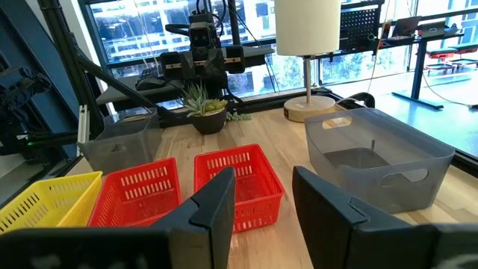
How far are the gripper fingertips from the red basket located at [259, 190]?

Approximately 0.30 m.

